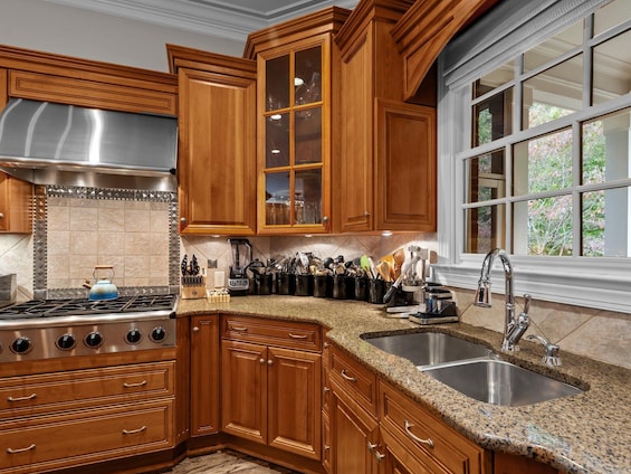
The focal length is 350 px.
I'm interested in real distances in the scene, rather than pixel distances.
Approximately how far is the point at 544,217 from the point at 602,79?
56 cm

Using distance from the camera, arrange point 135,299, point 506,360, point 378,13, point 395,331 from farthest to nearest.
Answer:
point 135,299
point 378,13
point 395,331
point 506,360

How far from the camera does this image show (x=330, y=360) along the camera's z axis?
173cm

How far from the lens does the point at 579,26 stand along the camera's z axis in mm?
1401

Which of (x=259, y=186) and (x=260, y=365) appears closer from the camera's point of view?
(x=260, y=365)

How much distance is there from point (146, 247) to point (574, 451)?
267cm

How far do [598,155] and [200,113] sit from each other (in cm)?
226

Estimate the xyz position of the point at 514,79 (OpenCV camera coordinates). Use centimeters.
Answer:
(93, -74, 167)

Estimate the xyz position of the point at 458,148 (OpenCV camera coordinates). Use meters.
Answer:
(0.81, -0.50, 2.00)

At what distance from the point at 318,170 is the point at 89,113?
153 centimetres

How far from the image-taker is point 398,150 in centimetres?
197

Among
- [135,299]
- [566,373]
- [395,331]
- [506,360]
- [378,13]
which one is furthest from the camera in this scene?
[135,299]

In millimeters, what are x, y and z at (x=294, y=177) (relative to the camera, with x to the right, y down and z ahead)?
(-147, -412, 2432)

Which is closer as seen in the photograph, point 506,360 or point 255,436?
point 506,360

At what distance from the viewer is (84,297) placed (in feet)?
8.27

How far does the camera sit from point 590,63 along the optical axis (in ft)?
4.39

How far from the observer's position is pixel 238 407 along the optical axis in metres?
2.16

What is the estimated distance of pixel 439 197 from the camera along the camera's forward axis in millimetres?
2041

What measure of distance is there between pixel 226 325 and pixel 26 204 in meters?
1.59

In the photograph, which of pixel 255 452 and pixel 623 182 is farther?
pixel 255 452

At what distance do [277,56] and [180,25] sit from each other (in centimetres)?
103

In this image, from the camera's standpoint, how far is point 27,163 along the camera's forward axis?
1954 mm

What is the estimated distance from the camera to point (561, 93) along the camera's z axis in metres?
1.50
